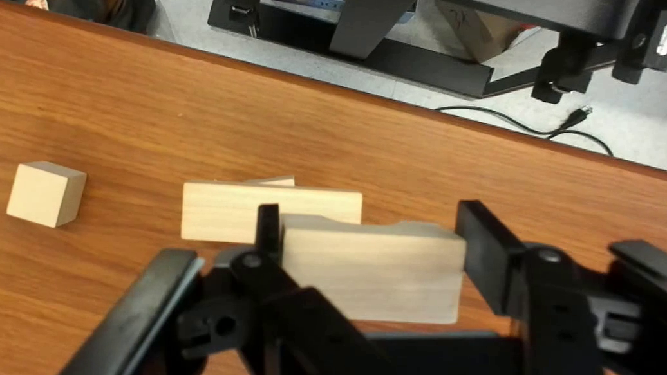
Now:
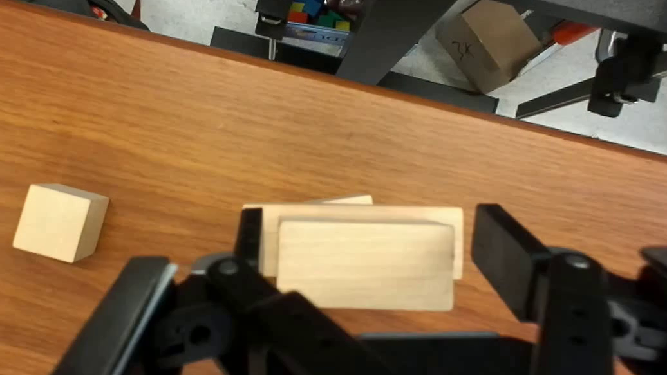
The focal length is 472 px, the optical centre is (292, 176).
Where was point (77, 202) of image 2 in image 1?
[58, 179]
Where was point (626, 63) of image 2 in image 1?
[563, 55]
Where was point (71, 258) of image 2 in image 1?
[53, 224]
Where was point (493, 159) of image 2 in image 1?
[414, 148]
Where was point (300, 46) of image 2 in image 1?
[300, 12]
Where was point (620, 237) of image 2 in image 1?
[521, 217]
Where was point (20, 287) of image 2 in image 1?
[16, 245]
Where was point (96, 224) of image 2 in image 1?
[76, 196]
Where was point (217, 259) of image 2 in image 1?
on the gripper
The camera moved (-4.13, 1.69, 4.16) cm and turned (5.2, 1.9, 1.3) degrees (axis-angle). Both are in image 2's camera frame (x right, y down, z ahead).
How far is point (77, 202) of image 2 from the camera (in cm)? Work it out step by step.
Same point in image 1: (58, 179)
Lens distortion: small
With the camera's turn undone = (58, 179) rotated by (-5.2, -1.9, -1.3) degrees = (37, 228)
Shift in x = 37 - 77 = -40 px
Pixels from centre = 37 - 292 = -255 px
Depth = (focal length * move right - pixels from centre * move ahead) / shift = (472 * (-4.13) - (-255) * 4.16) / (-40) = (-1949.36 - (-1060.8)) / (-40) = -888.56 / (-40) = 22.2 cm
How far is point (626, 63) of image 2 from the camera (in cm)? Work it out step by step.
Same point in image 1: (563, 55)
Lens distortion: small
With the camera's turn undone = (563, 55) rotated by (-5.2, -1.9, -1.3) degrees = (535, 96)
Shift in x = 535 - 626 = -91 px
Pixels from centre = 535 - 292 = 243 px
Depth = (focal length * move right - pixels from centre * move ahead) / shift = (472 * (-4.13) - 243 * 4.16) / (-91) = (-1949.36 - 1010.88) / (-91) = -2960.24 / (-91) = 32.5 cm
